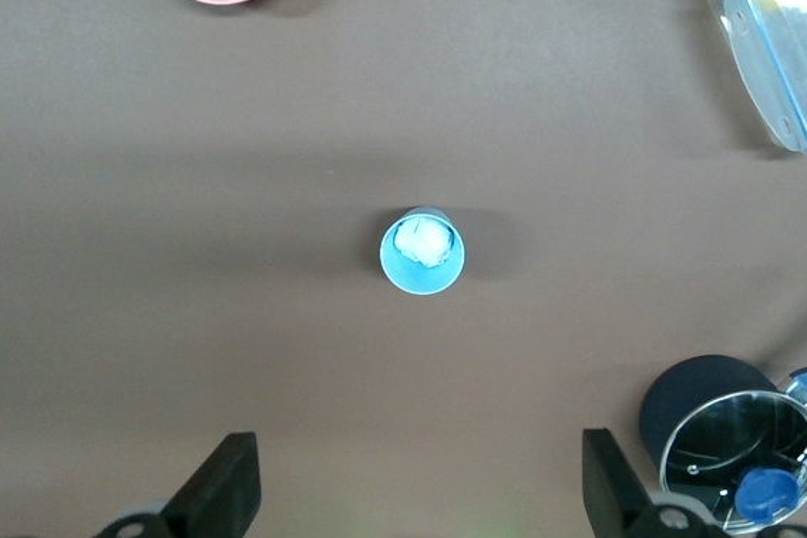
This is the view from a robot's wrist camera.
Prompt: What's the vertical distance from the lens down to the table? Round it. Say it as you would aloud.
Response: fifty-six centimetres

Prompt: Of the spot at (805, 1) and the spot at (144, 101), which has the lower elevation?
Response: the spot at (144, 101)

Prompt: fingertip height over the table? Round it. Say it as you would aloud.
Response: forty-two centimetres

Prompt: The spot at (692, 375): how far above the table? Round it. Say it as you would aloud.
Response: three centimetres

